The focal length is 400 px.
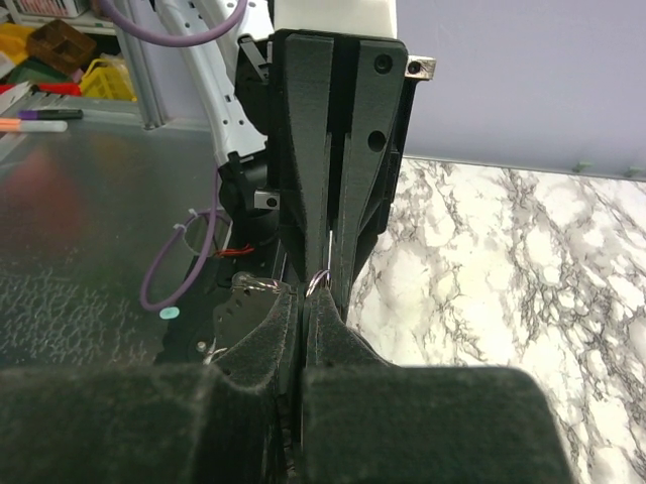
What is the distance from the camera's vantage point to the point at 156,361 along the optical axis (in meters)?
0.447

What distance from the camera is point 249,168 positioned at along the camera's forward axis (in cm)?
45.7

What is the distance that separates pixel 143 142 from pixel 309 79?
2.151 feet

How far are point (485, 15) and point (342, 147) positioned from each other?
0.572 meters

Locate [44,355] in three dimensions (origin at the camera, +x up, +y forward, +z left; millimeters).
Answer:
(-126, 444, 320)

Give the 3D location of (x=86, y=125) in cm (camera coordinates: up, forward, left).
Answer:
(23.0, 75.3, 46.1)

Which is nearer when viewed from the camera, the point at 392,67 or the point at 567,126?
the point at 392,67

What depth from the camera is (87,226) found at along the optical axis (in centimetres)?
57.9

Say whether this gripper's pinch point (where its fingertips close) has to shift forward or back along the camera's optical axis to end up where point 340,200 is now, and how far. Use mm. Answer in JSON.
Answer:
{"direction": "forward", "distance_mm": 19}

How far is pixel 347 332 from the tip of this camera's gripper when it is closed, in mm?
55

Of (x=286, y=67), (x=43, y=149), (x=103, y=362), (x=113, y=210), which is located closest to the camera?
(x=286, y=67)

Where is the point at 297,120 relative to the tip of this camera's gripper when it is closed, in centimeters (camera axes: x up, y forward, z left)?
(7.3, 2.1, 0.7)

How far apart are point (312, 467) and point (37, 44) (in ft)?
7.263

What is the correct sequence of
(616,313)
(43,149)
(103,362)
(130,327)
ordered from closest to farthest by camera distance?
(103,362), (130,327), (616,313), (43,149)

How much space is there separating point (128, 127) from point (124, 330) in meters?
0.455

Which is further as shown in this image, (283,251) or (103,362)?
(283,251)

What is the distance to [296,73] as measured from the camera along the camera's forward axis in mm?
168

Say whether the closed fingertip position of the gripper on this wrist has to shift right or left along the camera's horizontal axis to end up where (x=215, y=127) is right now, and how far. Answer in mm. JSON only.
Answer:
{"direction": "left", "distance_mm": 121}

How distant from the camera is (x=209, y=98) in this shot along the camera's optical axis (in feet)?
1.454

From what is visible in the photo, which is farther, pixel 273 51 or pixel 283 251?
pixel 283 251

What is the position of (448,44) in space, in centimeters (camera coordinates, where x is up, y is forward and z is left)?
(32.4, 63.5, -19.8)

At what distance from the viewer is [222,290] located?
1.689 ft

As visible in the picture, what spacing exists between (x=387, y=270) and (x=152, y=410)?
53.4 cm

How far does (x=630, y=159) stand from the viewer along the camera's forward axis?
76.5 cm

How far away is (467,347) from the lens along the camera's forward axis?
1.580 ft

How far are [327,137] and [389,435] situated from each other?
0.512ft

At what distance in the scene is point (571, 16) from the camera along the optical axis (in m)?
0.593
